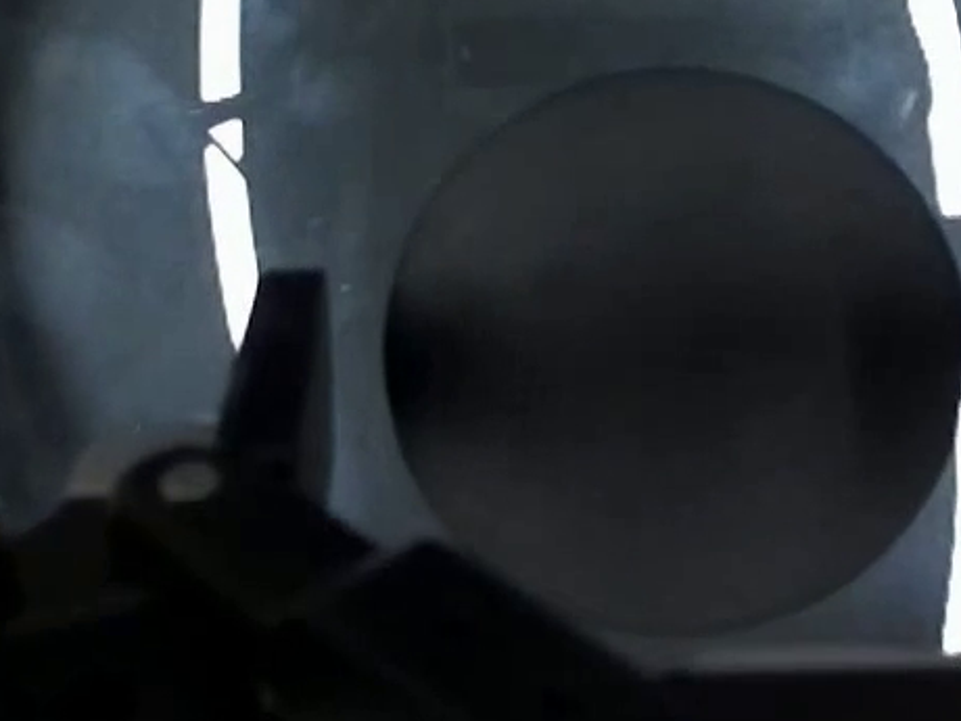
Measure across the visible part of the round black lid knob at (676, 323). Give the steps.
Physical size ≈ 5.5 cm
Endpoints: (676, 70), (676, 636)
Size in the image = 636 - 70 = 566 px
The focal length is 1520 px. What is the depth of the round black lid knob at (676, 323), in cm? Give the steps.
Depth = focal length * physical size / size in the image = 1520 * 5.5 / 566 = 14.8 cm
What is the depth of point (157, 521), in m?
0.107
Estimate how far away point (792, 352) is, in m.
0.147
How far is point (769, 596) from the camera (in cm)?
14.8
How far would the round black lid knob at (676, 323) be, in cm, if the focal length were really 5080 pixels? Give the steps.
Depth = focal length * physical size / size in the image = 5080 * 5.5 / 566 = 49.4 cm
